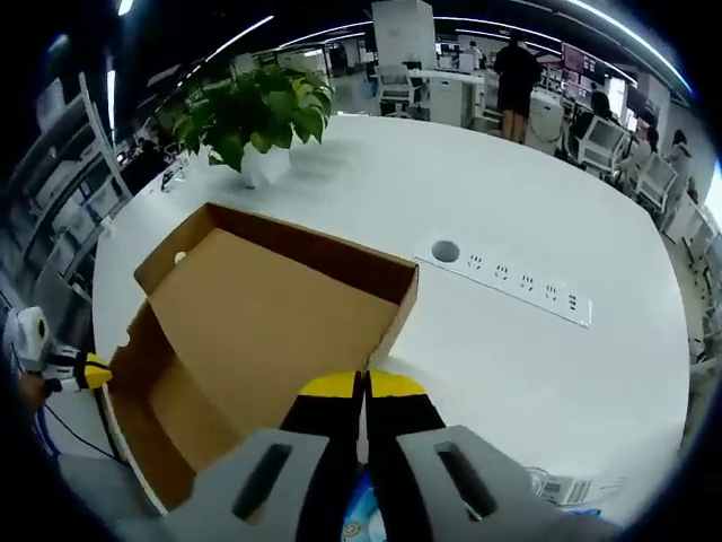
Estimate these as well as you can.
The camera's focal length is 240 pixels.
<question>quick q: the white power strip at (519,282) under 60 cm from the cam?
A: Yes
B: No</question>
<answer>A</answer>
<question>Depth of the round grommet at (446,251) from the viewer?
A: 49.7 cm
B: 32.7 cm</question>
<answer>B</answer>
<question>Looking at this photo, is the spot at pixel (313,153) or the lid at (271,305) farther from where the picture was taken?
A: the lid at (271,305)
B: the spot at pixel (313,153)</question>
<answer>B</answer>
<question>Camera distance of the spot at pixel (484,405)?
A: 38.4 cm
B: 19.0 cm</question>
<answer>B</answer>
<question>Which has the lower depth value, the spot at pixel (296,259) or the spot at pixel (228,185)?
A: the spot at pixel (296,259)
B: the spot at pixel (228,185)</question>
<answer>A</answer>
<question>Say the depth of the spot at pixel (490,233).
A: 33.9 cm
B: 70.8 cm</question>
<answer>A</answer>
<question>Of the spot at pixel (323,374) and the spot at pixel (293,208), which lies nearer to the camera?
A: the spot at pixel (293,208)
B: the spot at pixel (323,374)</question>
<answer>B</answer>
